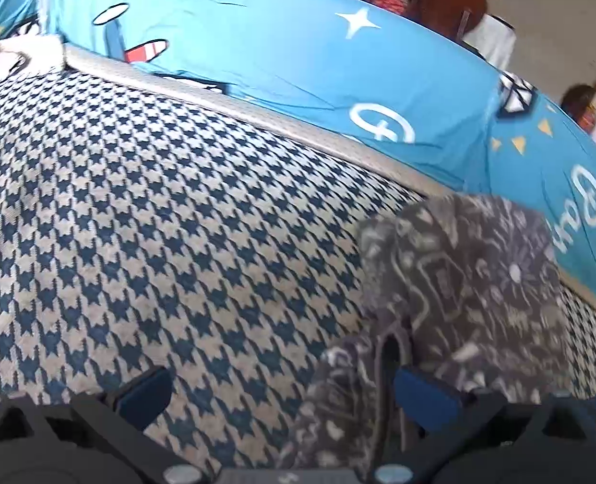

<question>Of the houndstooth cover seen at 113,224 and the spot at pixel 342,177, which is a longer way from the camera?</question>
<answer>spot at pixel 342,177</answer>
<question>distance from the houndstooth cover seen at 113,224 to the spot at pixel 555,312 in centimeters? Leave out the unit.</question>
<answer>37.6</answer>
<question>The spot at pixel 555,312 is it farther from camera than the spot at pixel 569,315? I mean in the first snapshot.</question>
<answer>no</answer>
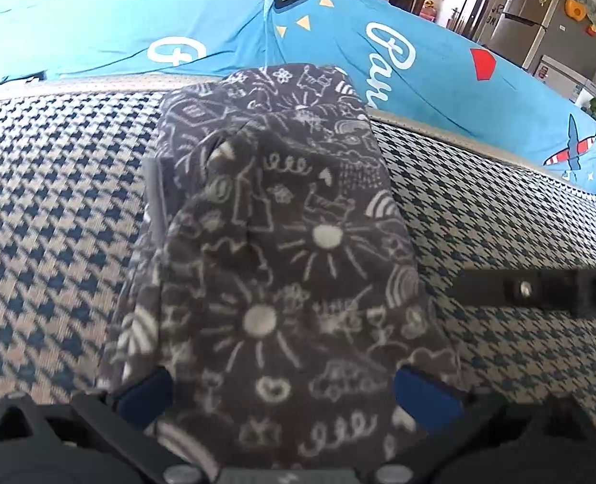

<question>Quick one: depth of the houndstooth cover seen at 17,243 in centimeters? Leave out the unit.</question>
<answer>20.3</answer>
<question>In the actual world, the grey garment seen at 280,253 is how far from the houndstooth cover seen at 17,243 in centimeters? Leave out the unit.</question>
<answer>19.5</answer>
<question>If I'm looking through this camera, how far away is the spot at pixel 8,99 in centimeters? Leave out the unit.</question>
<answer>33.2</answer>
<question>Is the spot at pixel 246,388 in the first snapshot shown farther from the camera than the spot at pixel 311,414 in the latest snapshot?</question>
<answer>yes</answer>
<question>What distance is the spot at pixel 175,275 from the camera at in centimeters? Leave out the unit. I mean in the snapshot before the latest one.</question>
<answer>23.5</answer>
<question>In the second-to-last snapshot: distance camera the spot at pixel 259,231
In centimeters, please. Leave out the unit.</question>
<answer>28.3</answer>
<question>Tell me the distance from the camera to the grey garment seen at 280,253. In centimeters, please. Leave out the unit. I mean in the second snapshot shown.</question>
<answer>20.9</answer>
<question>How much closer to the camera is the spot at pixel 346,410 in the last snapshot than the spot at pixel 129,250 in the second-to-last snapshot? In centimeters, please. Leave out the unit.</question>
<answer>8.5</answer>
